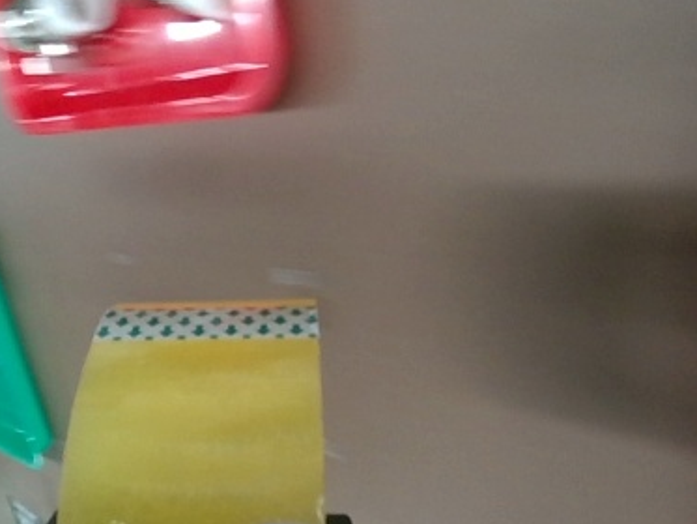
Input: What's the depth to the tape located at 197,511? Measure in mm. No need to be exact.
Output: 145 mm, roughly.
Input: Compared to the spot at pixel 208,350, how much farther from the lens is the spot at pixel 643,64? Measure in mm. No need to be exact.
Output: 130 mm farther.
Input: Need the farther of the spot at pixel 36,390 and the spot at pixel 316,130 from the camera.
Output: The spot at pixel 36,390 lies farther out.
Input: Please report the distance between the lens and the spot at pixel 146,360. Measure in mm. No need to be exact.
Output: The depth is 173 mm.
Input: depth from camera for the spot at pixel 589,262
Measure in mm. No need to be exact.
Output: The spot at pixel 589,262 sits about 350 mm away.
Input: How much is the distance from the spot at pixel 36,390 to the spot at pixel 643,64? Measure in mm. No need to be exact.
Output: Straight line: 786 mm.
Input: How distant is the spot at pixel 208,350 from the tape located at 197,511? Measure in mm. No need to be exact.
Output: Around 44 mm.
